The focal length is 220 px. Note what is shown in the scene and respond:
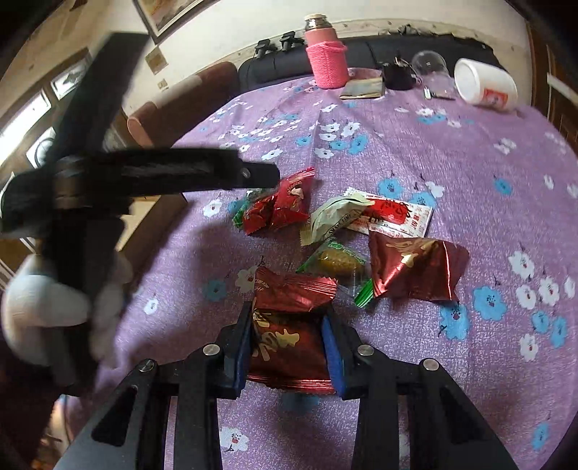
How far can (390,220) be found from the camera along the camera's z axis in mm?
137

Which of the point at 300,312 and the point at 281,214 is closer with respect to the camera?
the point at 300,312

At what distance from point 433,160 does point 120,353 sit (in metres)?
0.355

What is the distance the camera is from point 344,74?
350 millimetres

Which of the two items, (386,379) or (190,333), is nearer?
(386,379)

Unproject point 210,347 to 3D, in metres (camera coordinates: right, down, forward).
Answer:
(-0.030, 0.039, 0.080)

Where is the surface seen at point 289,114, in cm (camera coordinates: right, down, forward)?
(0.6, -23.5, 33.5)

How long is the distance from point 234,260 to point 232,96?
5.810 ft

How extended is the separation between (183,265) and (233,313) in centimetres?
8.0

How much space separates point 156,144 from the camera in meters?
1.093

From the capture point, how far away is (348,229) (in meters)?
0.155

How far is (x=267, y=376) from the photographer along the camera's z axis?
3.87 inches

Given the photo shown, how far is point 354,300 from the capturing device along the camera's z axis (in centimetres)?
12.2

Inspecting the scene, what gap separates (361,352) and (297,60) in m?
1.539

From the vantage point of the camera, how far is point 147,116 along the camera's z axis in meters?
0.957

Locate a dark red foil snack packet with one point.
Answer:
(289,325)

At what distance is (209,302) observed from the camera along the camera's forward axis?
159 millimetres

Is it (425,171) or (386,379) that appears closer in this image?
(386,379)
